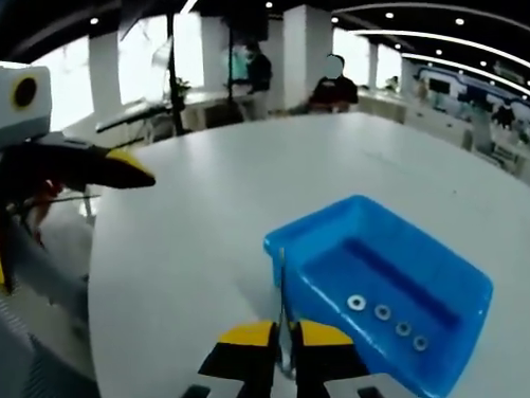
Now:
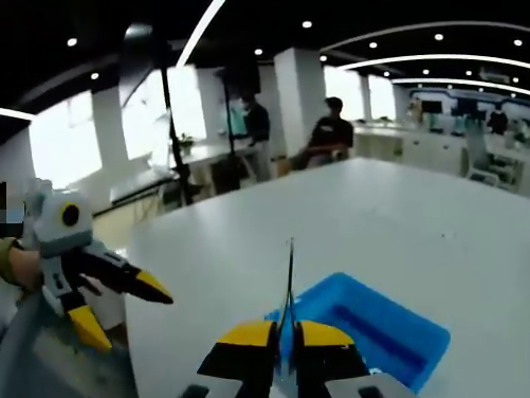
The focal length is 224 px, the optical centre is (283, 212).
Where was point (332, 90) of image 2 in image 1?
[339, 52]
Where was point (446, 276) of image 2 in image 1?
[463, 231]
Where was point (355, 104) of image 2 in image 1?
[361, 70]
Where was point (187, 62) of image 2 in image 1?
[192, 10]
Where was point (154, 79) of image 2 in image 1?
[158, 21]
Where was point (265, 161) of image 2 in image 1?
[262, 110]
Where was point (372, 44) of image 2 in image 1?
[389, 15]
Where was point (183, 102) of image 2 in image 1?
[184, 48]
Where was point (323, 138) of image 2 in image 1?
[324, 95]
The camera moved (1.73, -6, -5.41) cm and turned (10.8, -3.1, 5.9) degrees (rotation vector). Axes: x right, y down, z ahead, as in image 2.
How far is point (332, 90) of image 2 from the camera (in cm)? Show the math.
Match in image 1: (339, 52)
Lens distortion: too large to triangulate
Depth ~ 465.2 cm
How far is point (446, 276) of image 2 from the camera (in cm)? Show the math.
Match in image 1: (463, 231)
Lens distortion: too large to triangulate
Depth ~ 28.9 cm
